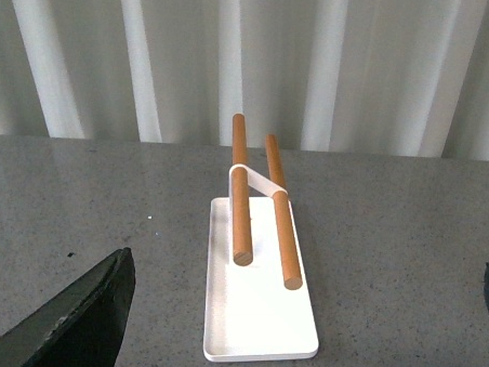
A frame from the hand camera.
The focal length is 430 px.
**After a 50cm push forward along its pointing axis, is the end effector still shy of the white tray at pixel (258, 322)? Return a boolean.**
false

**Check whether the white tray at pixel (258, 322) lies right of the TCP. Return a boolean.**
false

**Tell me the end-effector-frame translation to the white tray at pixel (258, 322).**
left by 1.6cm, down by 26.1cm and forward by 21.3cm

